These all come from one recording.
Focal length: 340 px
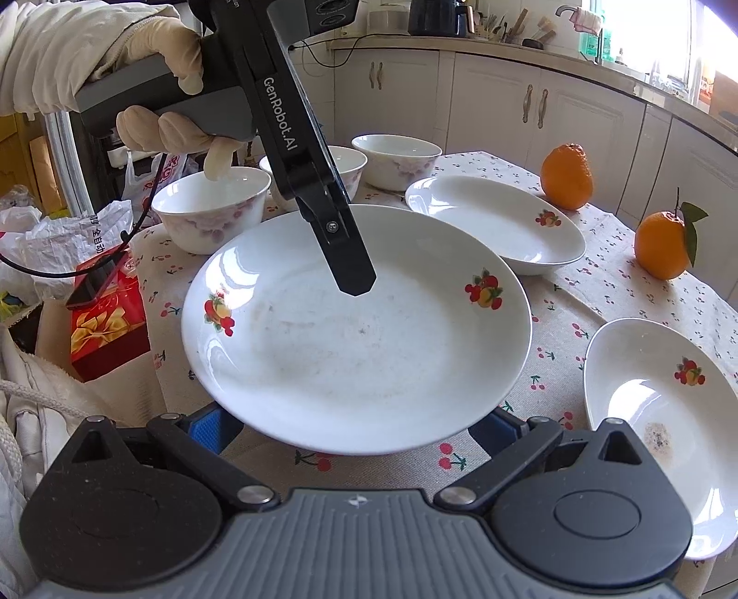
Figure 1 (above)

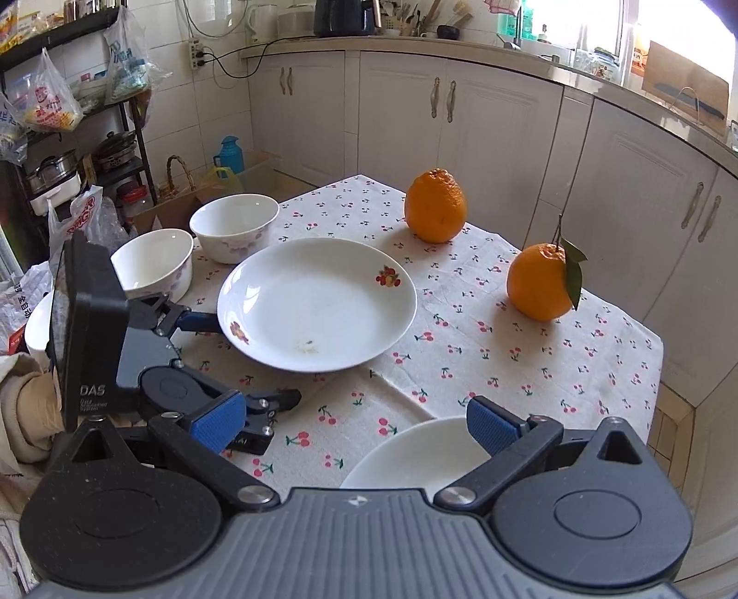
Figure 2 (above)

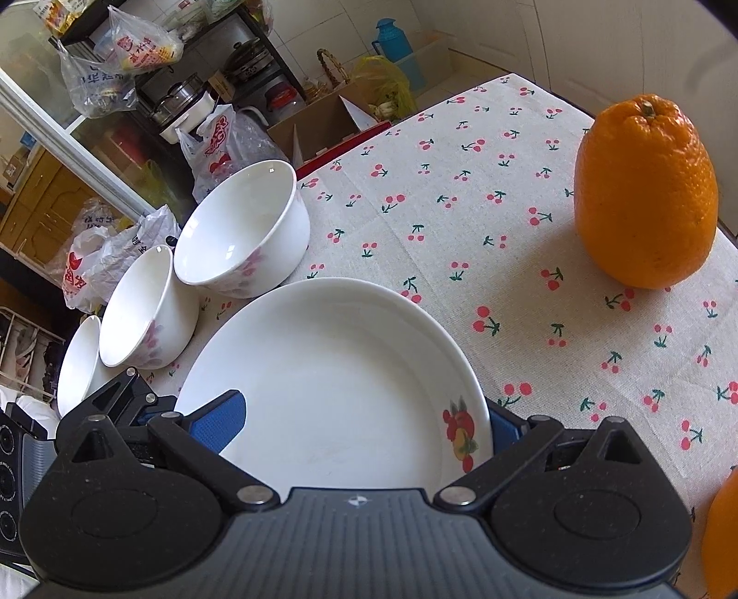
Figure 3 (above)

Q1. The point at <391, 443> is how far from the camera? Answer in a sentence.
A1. That's 142mm.

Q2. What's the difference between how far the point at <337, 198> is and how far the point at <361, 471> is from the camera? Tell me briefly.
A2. 118mm more distance.

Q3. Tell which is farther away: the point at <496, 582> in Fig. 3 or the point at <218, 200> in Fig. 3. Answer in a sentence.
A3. The point at <218, 200> in Fig. 3 is the farther one.

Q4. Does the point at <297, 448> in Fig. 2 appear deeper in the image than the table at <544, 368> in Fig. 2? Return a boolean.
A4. false

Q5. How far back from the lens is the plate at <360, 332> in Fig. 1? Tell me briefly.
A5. 169mm.

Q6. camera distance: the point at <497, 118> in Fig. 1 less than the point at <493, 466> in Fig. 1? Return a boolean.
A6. false

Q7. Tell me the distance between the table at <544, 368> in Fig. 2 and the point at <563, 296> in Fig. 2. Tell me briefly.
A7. Just about 74mm.

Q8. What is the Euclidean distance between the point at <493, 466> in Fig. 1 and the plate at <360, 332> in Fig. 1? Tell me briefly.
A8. Close to 111mm.

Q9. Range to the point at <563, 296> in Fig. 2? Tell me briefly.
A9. Roughly 298mm from the viewpoint.

